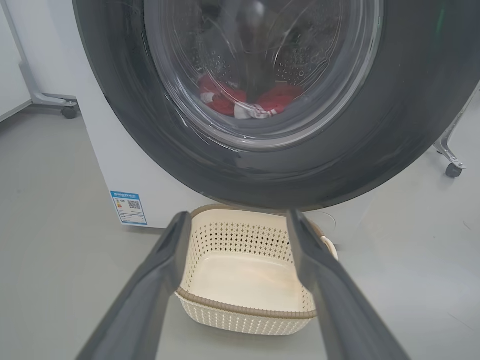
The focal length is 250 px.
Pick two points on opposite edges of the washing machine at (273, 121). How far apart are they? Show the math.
Actual span ~ 53.4 cm
Endpoints: (84, 121), (451, 121)
Apparent span = 451 - 84 = 367 px
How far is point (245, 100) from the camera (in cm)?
45.9
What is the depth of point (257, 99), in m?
0.452
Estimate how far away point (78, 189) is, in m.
0.728
